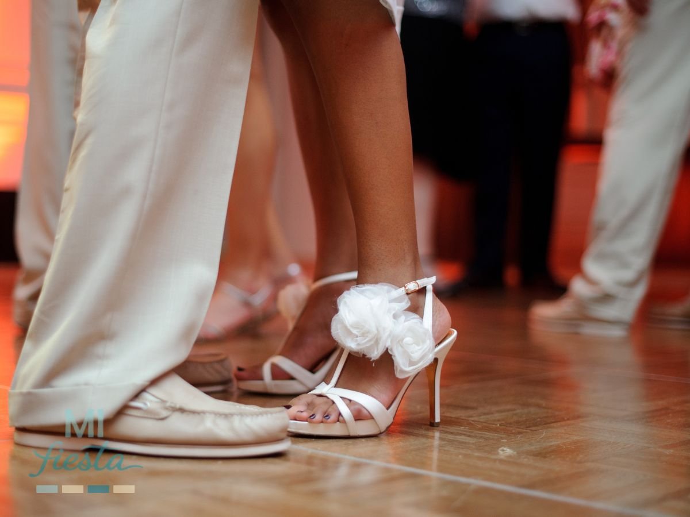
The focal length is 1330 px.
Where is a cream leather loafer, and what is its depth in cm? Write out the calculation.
Location: (178, 426)
Endpoints: (14, 432), (286, 424)
Span in the image = sqrt((286 - 14)**2 + (432 - 424)**2) = 272 px
Real span ~ 29.8 cm
Depth = focal length * real span / span in the image = 1330 * 29.8 / 272 = 145.7 cm
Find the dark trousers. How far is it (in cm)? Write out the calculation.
Location: (518, 139)
Endpoints: (500, 276), (527, 25)
Span in the image = sqrt((527 - 500)**2 + (276 - 25)**2) = 252 px
Real span ~ 83.0 cm
Depth = focal length * real span / span in the image = 1330 * 83.0 / 252 = 438.1 cm
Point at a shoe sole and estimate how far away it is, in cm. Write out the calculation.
Location: (151, 447)
Endpoints: (14, 440), (283, 451)
Span in the image = sqrt((283 - 14)**2 + (451 - 440)**2) = 269 px
Real span ~ 29.6 cm
Depth = focal length * real span / span in the image = 1330 * 29.6 / 269 = 146.3 cm
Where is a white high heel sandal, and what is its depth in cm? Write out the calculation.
Location: (372, 338)
Endpoints: (341, 436), (417, 280)
Span in the image = sqrt((417 - 341)**2 + (436 - 280)**2) = 174 px
Real span ~ 20.7 cm
Depth = focal length * real span / span in the image = 1330 * 20.7 / 174 = 158.2 cm
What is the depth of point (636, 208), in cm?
287.5
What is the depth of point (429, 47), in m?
4.051
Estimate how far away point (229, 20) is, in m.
1.506
